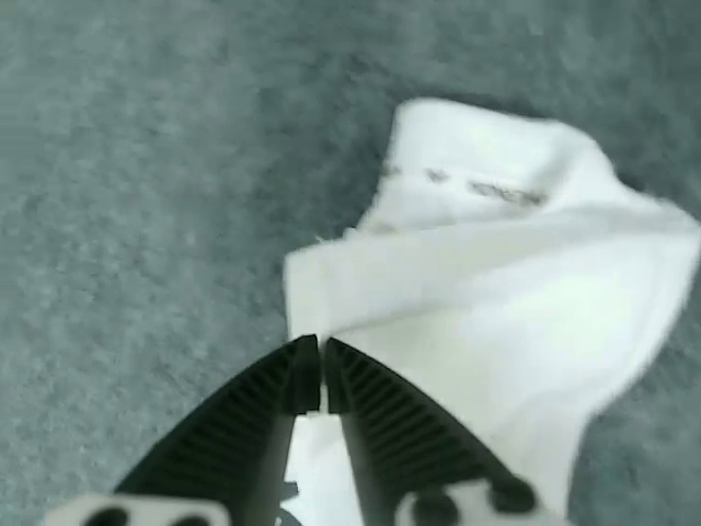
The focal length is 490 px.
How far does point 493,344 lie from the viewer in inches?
5.67

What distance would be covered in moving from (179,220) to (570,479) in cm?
17.4

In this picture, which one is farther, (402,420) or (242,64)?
(242,64)

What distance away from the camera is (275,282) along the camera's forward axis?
0.194 m

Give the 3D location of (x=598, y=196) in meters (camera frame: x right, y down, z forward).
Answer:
(0.070, -0.019, 0.140)

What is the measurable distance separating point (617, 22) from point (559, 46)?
0.060ft

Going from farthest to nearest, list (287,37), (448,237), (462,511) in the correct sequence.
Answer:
1. (287,37)
2. (448,237)
3. (462,511)

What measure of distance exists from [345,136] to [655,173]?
103mm

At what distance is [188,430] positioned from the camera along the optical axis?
0.093m

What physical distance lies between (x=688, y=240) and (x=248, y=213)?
0.483 ft

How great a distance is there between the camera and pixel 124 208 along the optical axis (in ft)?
0.701

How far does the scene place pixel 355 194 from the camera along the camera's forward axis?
18.4 cm

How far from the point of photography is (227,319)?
0.200m

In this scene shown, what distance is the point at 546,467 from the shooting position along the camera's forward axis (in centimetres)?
14.8

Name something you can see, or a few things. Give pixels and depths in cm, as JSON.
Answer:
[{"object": "white shirt", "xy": [494, 284], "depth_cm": 13.9}]

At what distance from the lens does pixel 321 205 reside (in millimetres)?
188

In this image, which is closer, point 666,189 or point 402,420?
point 402,420

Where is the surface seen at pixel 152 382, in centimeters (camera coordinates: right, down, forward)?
(-8.3, 5.0, 21.0)
